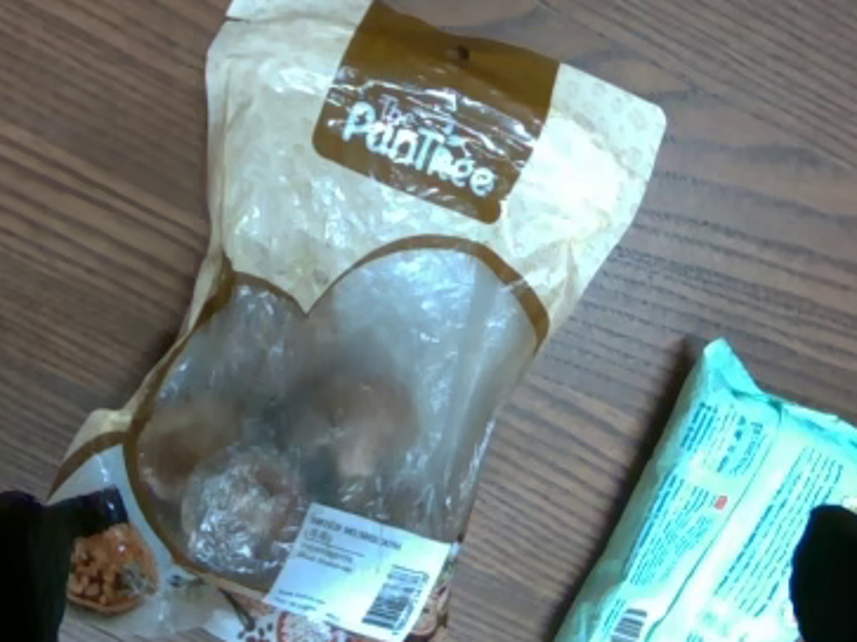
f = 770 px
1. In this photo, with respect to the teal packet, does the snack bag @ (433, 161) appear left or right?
left
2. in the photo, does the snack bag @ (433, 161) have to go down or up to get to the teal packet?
down
